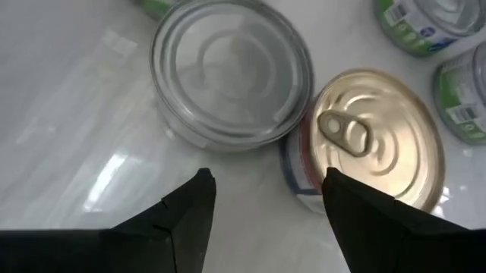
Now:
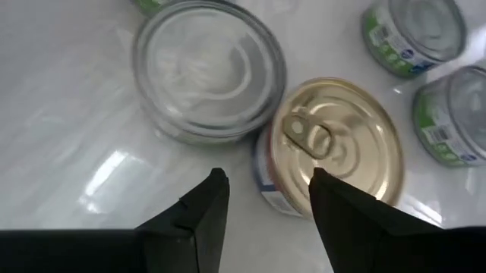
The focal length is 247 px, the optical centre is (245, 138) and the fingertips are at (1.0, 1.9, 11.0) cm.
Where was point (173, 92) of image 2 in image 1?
[196, 98]
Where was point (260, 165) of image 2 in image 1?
[294, 169]
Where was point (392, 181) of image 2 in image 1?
[432, 173]
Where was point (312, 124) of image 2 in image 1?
[348, 121]
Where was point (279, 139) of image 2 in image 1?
[318, 140]
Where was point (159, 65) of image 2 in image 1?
[179, 72]
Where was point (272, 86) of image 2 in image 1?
[300, 85]
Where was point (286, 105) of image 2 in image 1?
[320, 103]
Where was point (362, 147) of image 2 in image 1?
[400, 140]
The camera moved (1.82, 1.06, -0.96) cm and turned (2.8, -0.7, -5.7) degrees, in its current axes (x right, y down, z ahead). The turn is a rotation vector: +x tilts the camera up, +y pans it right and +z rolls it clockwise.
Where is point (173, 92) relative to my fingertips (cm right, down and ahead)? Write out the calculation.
Match in image 1: (196, 98)
Lens distortion: small
With the camera's turn undone = (196, 98) rotated by (-2.8, 0.7, 5.7) degrees = (203, 106)
Disparity in x = 203 - 173 = 30 px
Pixels from centre = 203 - 245 = -42 px
Depth = (focal length · move right - pixels from centre · move ahead) / disparity = (247 · 1.82 - (-42) · (-0.96)) / 30 = (449.54 - 40.32) / 30 = 409.22 / 30 = 13.6 cm
Right of the camera = (x - centre x) · depth / focal length = (173 - 245) · 13.6 / 247 = -4.0 cm
Down from the camera = (y - centre y) · depth / focal length = (92 - 138) · 13.6 / 247 = -2.5 cm
From the fingertips = (right, down, depth) - fingertips = (-4.0, -2.5, 13.6) - (1.0, 1.9, 11.0) = (-5.0, -4.4, 2.6) cm
Between the fingers? no
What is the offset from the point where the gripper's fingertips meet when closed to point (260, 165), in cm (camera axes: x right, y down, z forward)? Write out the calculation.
Match in image 1: (294, 169)
Lens distortion: small
With the camera's turn undone = (294, 169) rotated by (-2.8, 0.7, 5.7) degrees = (294, 186)
Disparity in x = 294 - 260 = 34 px
Pixels from centre = 294 - 245 = 49 px
Depth = (focal length · move right - pixels from centre · move ahead) / disparity = (247 · 1.82 - 49 · (-0.96)) / 34 = (449.54 - (-47.04)) / 34 = 496.58 / 34 = 14.6 cm
Right of the camera = (x - centre x) · depth / focal length = (260 - 245) · 14.6 / 247 = 0.9 cm
Down from the camera = (y - centre y) · depth / focal length = (165 - 138) · 14.6 / 247 = 1.6 cm
From the fingertips = (right, down, depth) - fingertips = (0.9, 1.6, 14.6) - (1.0, 1.9, 11.0) = (-0.1, -0.3, 3.6) cm
Between the fingers? no
